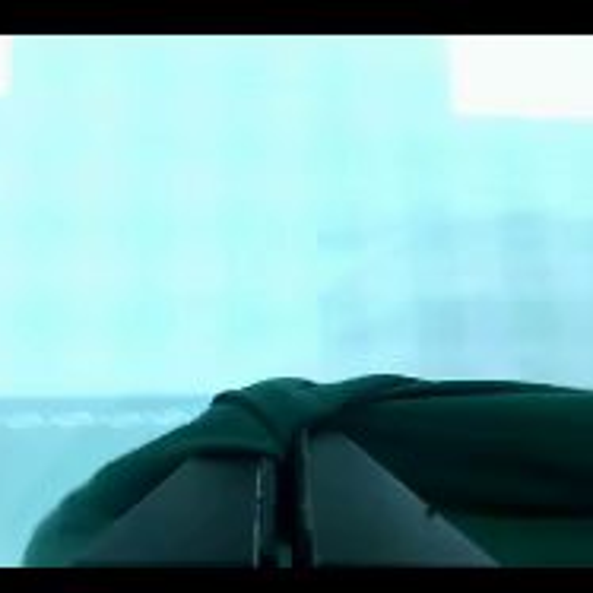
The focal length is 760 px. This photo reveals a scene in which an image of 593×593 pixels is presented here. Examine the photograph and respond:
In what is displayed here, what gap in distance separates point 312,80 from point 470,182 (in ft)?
0.51

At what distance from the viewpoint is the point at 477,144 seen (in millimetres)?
647

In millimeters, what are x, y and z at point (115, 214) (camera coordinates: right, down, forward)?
(-138, -63, 583)

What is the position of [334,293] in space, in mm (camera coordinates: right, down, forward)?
(30, -2, 599)

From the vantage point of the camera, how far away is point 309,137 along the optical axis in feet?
2.06

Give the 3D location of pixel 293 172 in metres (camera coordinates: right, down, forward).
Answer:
(-0.003, -0.100, 0.618)

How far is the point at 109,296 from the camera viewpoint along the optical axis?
57.6cm

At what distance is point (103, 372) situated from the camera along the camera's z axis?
0.56 m

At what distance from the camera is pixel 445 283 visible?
61.1 centimetres

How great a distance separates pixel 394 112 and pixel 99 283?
0.28 m

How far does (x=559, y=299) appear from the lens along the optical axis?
0.61m

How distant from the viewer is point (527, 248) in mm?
627

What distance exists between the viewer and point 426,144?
64.1 cm

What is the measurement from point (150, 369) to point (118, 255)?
90mm

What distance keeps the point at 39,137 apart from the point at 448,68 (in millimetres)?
342

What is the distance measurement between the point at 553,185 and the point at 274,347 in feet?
0.92

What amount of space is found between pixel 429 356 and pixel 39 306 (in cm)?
29.5

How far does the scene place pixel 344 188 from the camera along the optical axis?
624mm
